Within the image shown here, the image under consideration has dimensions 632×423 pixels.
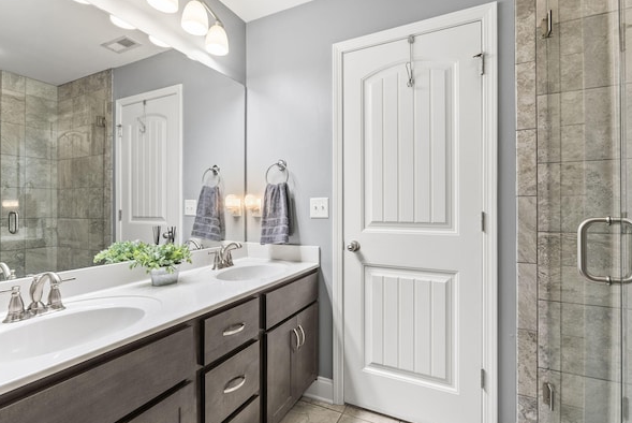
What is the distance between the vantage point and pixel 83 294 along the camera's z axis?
1303mm

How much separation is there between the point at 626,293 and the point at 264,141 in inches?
72.6

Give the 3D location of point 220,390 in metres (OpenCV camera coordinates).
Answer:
(-0.36, 0.67, 1.22)

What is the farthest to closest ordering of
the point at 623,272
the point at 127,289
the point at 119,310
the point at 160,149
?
the point at 160,149 > the point at 127,289 > the point at 119,310 > the point at 623,272

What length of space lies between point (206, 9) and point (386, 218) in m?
1.54

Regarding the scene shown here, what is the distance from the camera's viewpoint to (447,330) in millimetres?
1645

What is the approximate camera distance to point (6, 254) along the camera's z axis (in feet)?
3.63

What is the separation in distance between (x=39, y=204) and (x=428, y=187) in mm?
1687

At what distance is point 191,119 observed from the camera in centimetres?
185

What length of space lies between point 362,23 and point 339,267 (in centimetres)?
141

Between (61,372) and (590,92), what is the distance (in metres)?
1.80

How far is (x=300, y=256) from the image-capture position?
1998 millimetres

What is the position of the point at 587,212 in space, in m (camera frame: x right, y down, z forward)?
(0.98, 0.00, 1.18)

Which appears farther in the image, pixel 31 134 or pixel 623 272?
pixel 31 134

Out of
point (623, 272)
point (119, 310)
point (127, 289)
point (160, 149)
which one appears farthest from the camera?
point (160, 149)

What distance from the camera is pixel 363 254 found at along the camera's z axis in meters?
1.82

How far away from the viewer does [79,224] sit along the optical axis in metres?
1.32

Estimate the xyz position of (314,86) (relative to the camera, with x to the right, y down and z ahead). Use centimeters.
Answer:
(-1, -76, 194)

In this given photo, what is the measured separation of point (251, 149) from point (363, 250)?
101 cm

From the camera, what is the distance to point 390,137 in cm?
174

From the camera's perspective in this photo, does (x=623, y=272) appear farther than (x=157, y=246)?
No

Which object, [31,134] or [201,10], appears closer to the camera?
[31,134]

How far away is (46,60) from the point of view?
1.21 metres
